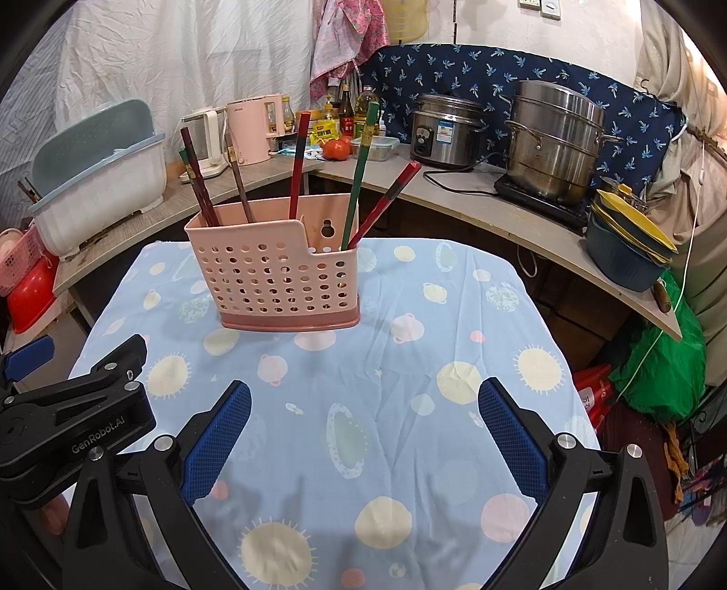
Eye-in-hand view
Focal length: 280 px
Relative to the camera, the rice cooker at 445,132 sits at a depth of 29.2 inches.
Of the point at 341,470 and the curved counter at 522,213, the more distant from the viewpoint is the curved counter at 522,213.
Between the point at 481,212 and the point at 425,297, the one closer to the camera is the point at 425,297.
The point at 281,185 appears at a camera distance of 29.5 inches.
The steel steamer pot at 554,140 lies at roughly 18.9 inches from the camera.
